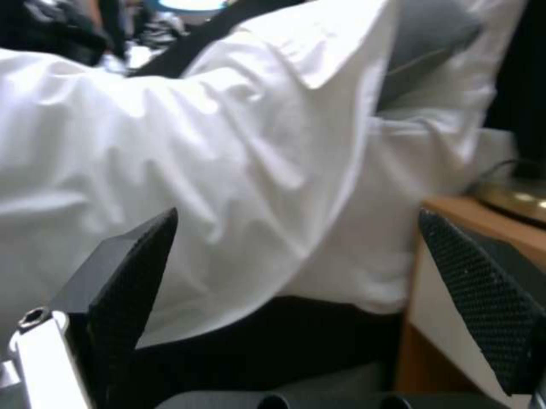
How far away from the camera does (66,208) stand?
218mm

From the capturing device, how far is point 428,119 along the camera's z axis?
1.293 ft

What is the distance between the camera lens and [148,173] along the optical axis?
0.233m

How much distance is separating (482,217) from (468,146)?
96 millimetres

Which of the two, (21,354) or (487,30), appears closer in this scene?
(21,354)

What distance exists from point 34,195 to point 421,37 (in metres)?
0.443

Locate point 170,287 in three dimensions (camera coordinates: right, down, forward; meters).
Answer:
(-0.094, 0.057, 0.253)

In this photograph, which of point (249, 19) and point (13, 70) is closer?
point (13, 70)

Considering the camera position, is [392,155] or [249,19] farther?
[392,155]

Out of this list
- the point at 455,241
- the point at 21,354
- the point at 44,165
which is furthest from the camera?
the point at 44,165

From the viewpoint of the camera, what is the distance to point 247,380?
1.320ft

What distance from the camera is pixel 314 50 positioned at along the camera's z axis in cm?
24.7

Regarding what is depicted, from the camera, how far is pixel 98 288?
7.4 cm

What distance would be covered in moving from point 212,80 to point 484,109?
475mm

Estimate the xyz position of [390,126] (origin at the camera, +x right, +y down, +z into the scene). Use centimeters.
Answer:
(16.2, -8.0, 38.3)

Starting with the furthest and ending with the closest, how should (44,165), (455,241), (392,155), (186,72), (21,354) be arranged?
(392,155), (186,72), (44,165), (455,241), (21,354)

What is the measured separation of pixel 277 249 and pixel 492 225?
26.4cm

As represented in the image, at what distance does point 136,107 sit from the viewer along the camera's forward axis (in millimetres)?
249

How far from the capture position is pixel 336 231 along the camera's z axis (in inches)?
14.88

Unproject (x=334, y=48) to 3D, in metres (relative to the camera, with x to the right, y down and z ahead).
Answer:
(0.053, -0.102, 0.241)

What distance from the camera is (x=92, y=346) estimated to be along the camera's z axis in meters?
0.071

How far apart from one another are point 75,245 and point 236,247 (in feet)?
0.427

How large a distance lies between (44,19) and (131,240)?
31.87 inches
